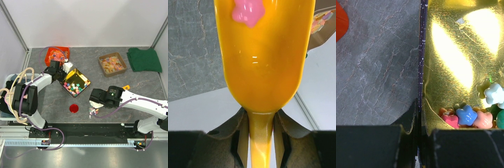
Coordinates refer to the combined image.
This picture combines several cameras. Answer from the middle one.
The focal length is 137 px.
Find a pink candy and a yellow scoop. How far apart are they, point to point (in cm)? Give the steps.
Pink candy: pixel (248, 10), depth ≈ 8.5 cm
Yellow scoop: pixel (264, 59), depth ≈ 10.0 cm
Difference in the image plane ≈ 3.0 cm
Depth difference = 10.0 - 8.5 = 1.5 cm
Total distance = √(difference in the image plane² + depth difference²) = √(3.0² + 1.5²) = 3.4 cm
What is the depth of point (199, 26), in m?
0.26
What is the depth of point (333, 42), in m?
0.62
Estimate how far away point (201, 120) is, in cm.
52.3
